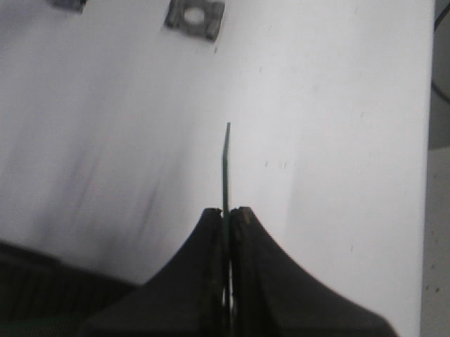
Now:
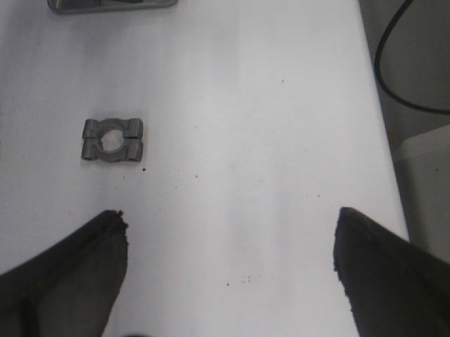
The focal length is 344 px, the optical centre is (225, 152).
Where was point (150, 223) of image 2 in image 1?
[212, 93]
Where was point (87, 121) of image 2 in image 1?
out of view
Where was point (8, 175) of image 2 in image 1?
[93, 19]
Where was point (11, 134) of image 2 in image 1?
out of view
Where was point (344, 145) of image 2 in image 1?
[396, 78]
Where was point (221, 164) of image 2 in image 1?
[285, 64]
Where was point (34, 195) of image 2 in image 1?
[113, 42]
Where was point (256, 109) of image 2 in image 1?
[327, 28]
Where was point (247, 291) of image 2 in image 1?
[284, 166]
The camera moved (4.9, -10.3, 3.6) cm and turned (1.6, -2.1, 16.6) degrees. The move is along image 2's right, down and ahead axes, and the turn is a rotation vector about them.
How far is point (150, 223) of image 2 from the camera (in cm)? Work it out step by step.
Same point in image 1: (212, 93)
Lens distortion: small
Corrected for the turn = (212, 93) rotated by (-1.6, 2.1, -16.6) degrees = (210, 107)
Shift in y = 107 - 223 = -116 px
Pixels from centre = 107 - 152 = -45 px
Depth = (focal length × move down - pixels from centre × move ahead) / shift = (344 × (-10.3) - (-45) × 3.6) / (-116) = (-3543.2 - (-162)) / (-116) = -3381.2 / (-116) = 29.1 cm
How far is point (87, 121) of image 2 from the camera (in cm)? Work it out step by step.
Same point in image 1: out of view, so can't triangulate
Depth ≈ 32.2 cm
